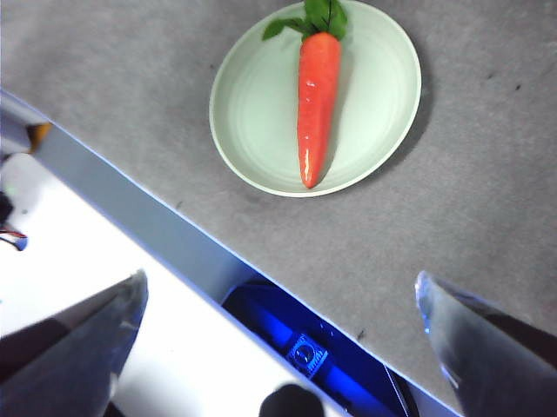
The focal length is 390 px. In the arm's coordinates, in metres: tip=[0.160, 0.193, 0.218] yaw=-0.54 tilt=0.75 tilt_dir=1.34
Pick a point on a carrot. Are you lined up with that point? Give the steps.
Carrot: pixel (314, 95)
Going straight down, the gripper lands at: (351, 319)
Gap right in the image ≈ -0.019 m
Gap up in the image ≈ 0.188 m
Image right, in the arm's axes = (cos(yaw), sin(yaw)) = (cos(-0.54), sin(-0.54)) = (0.858, -0.514)
Image up, in the arm's axes = (-sin(yaw), cos(yaw)) = (0.514, 0.858)
Move = gap right · image right + gap up · image up = -0.019 · (0.858, -0.514) + 0.188 · (0.514, 0.858) = (0.080, 0.171) m
New position = tip + move = (0.160, 0.193) + (0.080, 0.171) = (0.240, 0.364) m
Distance to move = √(0.080² + 0.171²) = 0.189 m
Lined up (within 0.02 m)? 0.189 ≥ 0.02, so no
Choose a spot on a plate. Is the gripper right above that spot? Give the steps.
Plate: pixel (383, 114)
Going straight down, the gripper lands at: (351, 319)
Gap right in the image ≈ 0.038 m
Gap up in the image ≈ 0.180 m
Image right, in the arm's axes = (cos(yaw), sin(yaw)) = (cos(-0.54), sin(-0.54)) = (0.858, -0.514)
Image up, in the arm's axes = (-sin(yaw), cos(yaw)) = (0.514, 0.858)
Move = gap right · image right + gap up · image up = 0.038 · (0.858, -0.514) + 0.180 · (0.514, 0.858) = (0.125, 0.135) m
New position = tip + move = (0.160, 0.193) + (0.125, 0.135) = (0.285, 0.328) m
Distance to move = √(0.125² + 0.135²) = 0.184 m
Lined up (within 0.02 m)? 0.184 ≥ 0.02, so no
